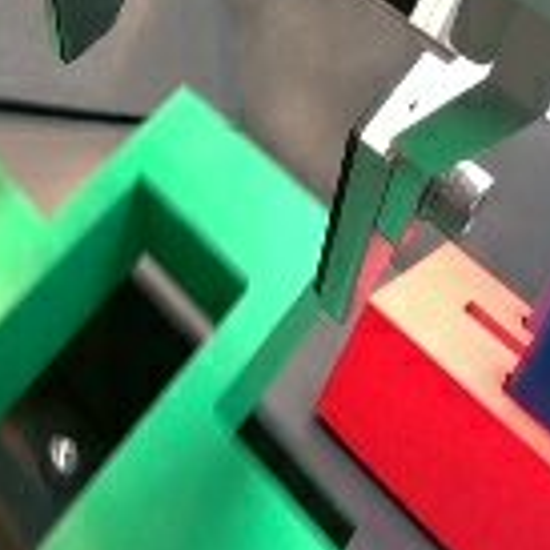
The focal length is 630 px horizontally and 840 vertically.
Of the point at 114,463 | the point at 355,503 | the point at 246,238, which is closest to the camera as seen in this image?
the point at 114,463

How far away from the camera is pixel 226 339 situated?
15.6cm

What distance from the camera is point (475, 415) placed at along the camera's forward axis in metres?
0.282

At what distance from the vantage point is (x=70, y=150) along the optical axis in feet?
1.228

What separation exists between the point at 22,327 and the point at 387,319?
17.8 centimetres

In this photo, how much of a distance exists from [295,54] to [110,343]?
0.463 m

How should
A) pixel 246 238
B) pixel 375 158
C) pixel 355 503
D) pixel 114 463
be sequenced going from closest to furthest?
1. pixel 375 158
2. pixel 114 463
3. pixel 246 238
4. pixel 355 503

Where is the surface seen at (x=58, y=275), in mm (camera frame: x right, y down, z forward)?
(-58, 0, 163)

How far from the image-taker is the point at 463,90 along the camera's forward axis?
10.0cm

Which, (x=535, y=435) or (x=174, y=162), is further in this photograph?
(x=535, y=435)

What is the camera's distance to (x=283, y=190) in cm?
17.8

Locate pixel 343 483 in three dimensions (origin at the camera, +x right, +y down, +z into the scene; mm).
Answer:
(29, 70, 288)

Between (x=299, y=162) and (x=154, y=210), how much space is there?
0.454 metres

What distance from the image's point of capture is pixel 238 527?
0.447 ft

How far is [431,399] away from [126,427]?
0.145 metres

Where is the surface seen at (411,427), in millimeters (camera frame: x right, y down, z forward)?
(60, 51, 293)

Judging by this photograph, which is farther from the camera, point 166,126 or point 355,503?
point 355,503

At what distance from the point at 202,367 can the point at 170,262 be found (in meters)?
0.043

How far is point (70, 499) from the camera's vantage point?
0.176 metres

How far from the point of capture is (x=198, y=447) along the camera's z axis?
0.143m

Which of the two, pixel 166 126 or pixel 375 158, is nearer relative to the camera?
pixel 375 158

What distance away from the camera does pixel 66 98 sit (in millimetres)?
401

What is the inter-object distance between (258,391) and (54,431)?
69 mm
